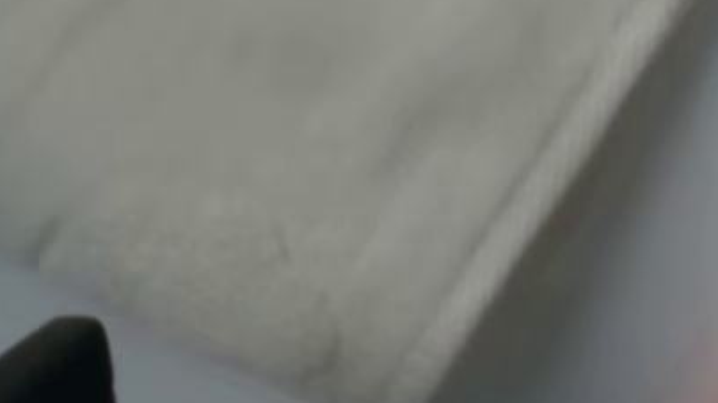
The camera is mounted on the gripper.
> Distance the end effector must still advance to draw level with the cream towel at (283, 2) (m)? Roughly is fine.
0.06 m
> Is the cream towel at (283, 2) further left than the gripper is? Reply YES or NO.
YES
